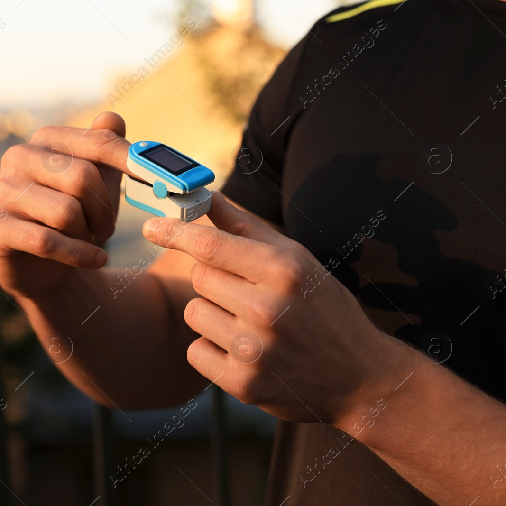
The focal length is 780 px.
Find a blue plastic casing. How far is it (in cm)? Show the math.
Location: (166, 176)
Endpoints: (128, 149), (208, 183)
Span in the image = sqrt((208 - 128)**2 + (183 - 149)**2) = 87 px
Real span ~ 5.0 cm
Distance from the camera = focal length * real span / span in the image = 780 * 5.0 / 87 = 44.8 cm
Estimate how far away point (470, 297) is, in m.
0.486
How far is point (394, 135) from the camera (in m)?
0.534
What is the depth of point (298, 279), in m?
0.414
